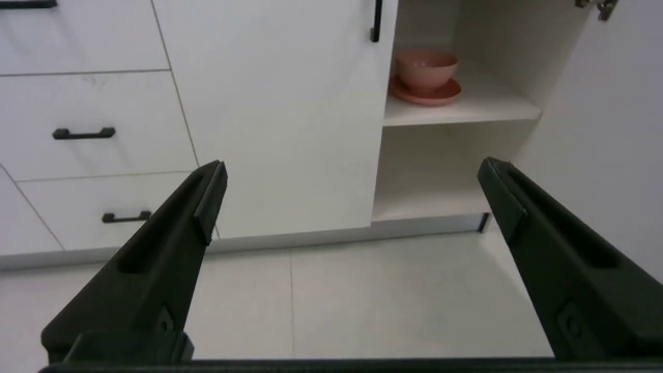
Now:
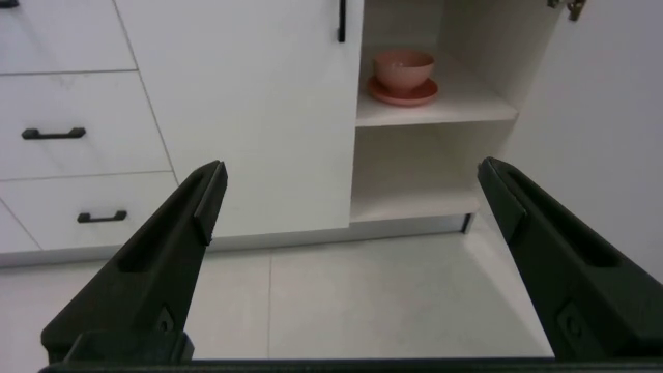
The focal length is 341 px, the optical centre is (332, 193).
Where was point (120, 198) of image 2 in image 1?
[144, 198]
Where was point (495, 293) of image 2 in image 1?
[516, 292]
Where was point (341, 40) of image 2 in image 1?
[374, 40]
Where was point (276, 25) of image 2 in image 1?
[309, 25]
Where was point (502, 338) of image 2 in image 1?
[526, 336]
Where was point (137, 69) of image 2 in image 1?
[170, 69]
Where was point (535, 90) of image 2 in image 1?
[560, 90]
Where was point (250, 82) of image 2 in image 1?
[280, 82]
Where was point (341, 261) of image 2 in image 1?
[361, 260]
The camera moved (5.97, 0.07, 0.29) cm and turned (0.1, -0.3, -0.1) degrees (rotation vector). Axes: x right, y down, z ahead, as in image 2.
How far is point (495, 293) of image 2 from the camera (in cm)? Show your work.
In image 1: (516, 292)
Lens distortion: small
With the camera's turn undone = (516, 292) rotated by (-0.1, 0.3, 0.1) degrees = (518, 293)
Disparity in x = 518 - 495 = 23 px
Pixels from centre = 518 - 332 = 186 px
Depth = (focal length * move right - pixels from centre * move ahead) / disparity = (341 * 5.97 - 186 * 0.29) / 23 = (2035.77 - 53.94) / 23 = 1981.83 / 23 = 86.2 cm
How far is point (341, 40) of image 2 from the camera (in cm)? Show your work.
In image 1: (374, 40)
Lens distortion: small
With the camera's turn undone = (374, 40) rotated by (-0.1, 0.3, 0.1) degrees = (376, 41)
Disparity in x = 376 - 341 = 35 px
Pixels from centre = 376 - 332 = 44 px
Depth = (focal length * move right - pixels from centre * move ahead) / disparity = (341 * 5.97 - 44 * 0.29) / 35 = (2035.77 - 12.76) / 35 = 2023.01 / 35 = 57.8 cm
